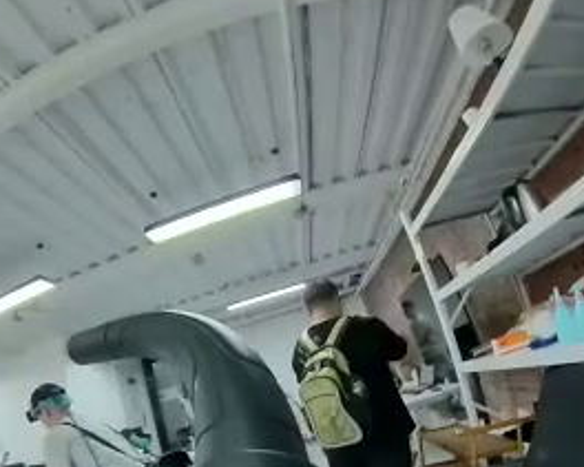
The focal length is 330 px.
(1) Give the depth of the surface at (118, 91) relative to the camera. Reply in plain English.
Solution: It's 5.9 feet away.
(2) How far are the surface at (310, 109) and the surface at (195, 76) from each other? Reply in plain English.
Solution: I'd say 2.9 feet.
(3) What's the distance from my viewpoint to the surface at (543, 182)? Reply in plain English.
Solution: The depth is 5.6 feet.
(4) What's the z-distance of the surface at (352, 102) from the camera? Reply in plain English.
Solution: 8.3 feet from the camera.
(5) which of the surface at (178, 268) and the surface at (195, 76) does the camera see from farther away
Reply in plain English.
Solution: It would be the surface at (178, 268).
